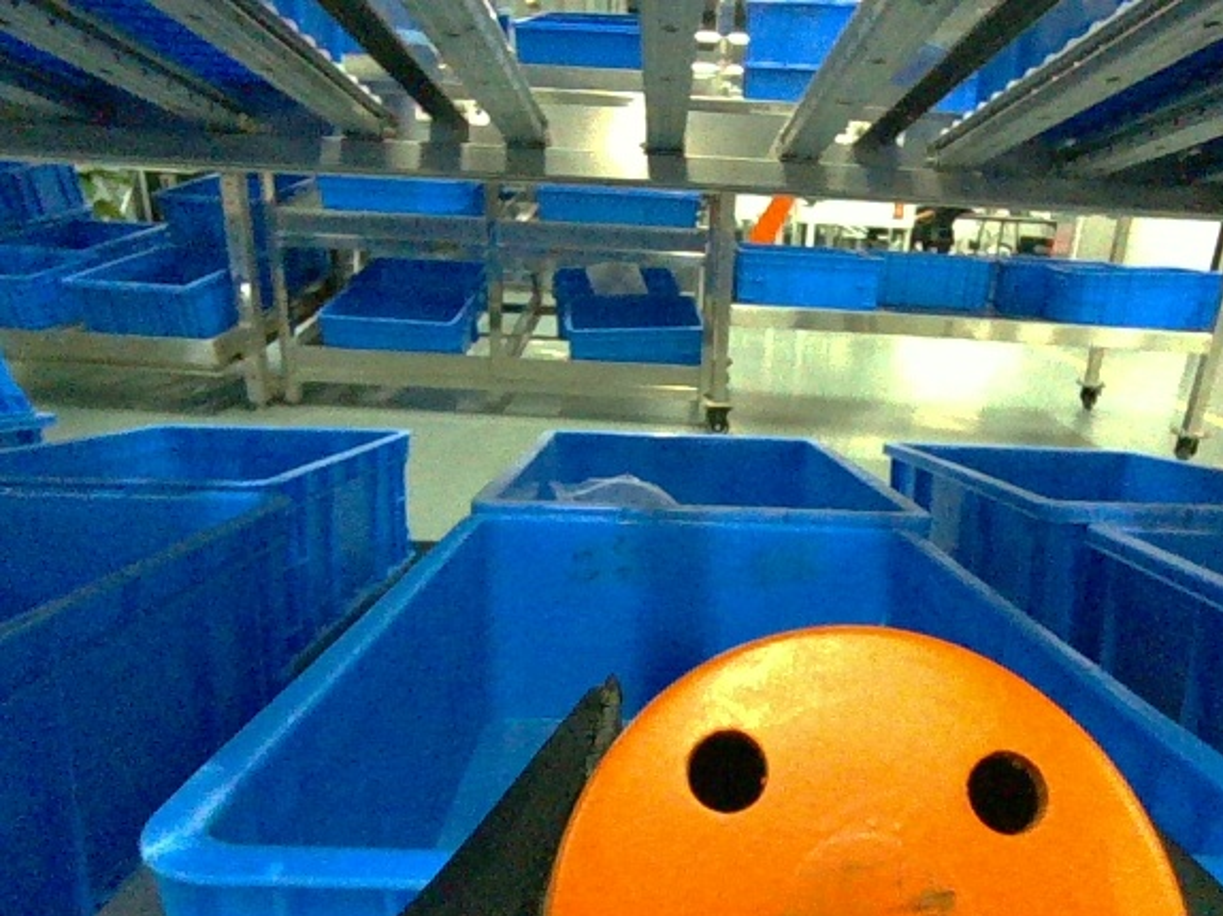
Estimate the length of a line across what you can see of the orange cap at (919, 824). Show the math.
True size ≈ 4.3 cm
Edge pixels: (567, 824), (1151, 824)
Apparent size = 1151 - 567 = 584 px
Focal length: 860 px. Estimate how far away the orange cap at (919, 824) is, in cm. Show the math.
Depth = focal length · true size / apparent size = 860 · 4.3 / 584 = 6.3 cm
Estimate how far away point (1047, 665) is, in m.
0.396
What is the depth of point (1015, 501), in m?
0.732
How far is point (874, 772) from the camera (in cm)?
6.2
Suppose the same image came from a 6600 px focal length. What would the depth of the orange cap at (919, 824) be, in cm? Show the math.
Depth = focal length · true size / apparent size = 6600 · 4.3 / 584 = 48.6 cm
